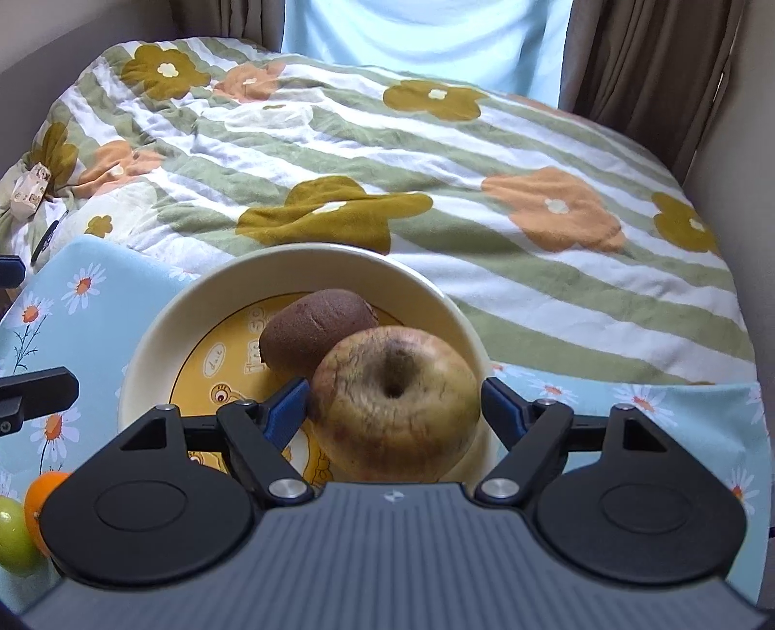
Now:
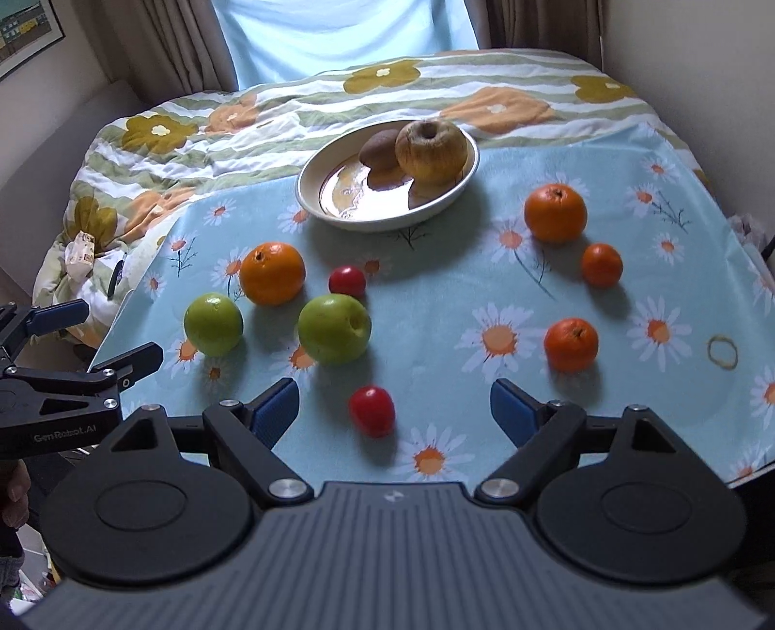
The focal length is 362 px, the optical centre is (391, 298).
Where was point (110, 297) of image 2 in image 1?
[33, 263]
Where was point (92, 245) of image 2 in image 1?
[45, 184]
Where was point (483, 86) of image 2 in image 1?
[550, 163]
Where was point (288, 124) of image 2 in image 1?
[297, 118]
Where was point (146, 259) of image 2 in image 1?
[71, 238]
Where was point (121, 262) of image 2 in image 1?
[56, 223]
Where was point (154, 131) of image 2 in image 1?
[160, 69]
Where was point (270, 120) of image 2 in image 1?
[283, 103]
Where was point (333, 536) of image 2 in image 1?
on the gripper
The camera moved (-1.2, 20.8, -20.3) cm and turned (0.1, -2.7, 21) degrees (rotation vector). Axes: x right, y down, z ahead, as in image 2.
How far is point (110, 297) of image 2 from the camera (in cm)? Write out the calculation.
Match in image 1: (33, 263)
Lens distortion: too large to triangulate
Estimated depth ≈ 72.5 cm
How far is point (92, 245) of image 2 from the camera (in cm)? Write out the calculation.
Match in image 1: (45, 184)
Lens distortion: too large to triangulate
Estimated depth ≈ 83.1 cm
